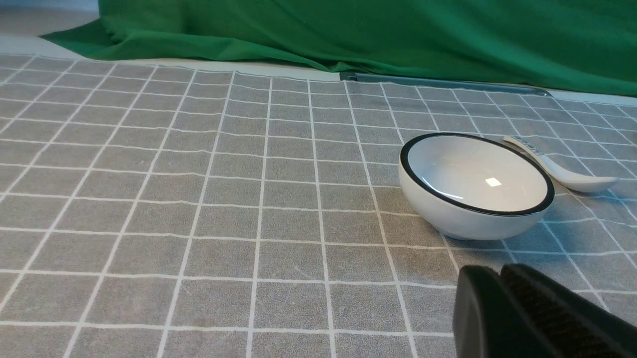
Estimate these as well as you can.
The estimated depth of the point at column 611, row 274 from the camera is 13.3 inches.
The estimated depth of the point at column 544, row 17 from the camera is 23.6 inches.
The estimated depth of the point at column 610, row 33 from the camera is 24.2 inches.
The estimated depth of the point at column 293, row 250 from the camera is 12.5 inches.
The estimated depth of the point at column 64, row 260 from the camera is 11.3 inches.
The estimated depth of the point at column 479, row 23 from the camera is 23.5 inches.
